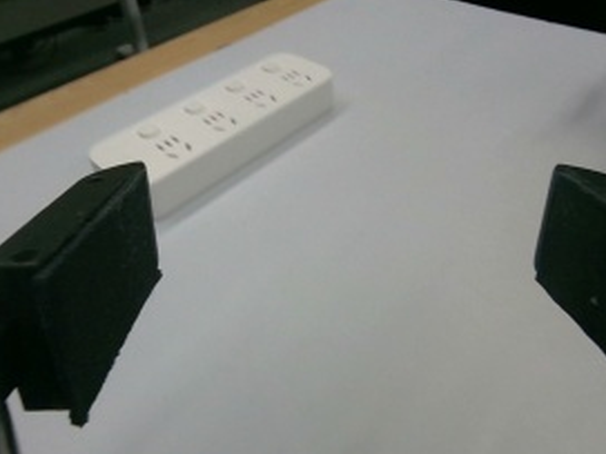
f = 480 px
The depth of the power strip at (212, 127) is 35 cm.
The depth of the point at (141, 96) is 45 cm.
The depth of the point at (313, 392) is 23 cm.
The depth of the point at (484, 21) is 54 cm.
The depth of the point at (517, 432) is 22 cm.
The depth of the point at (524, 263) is 29 cm.
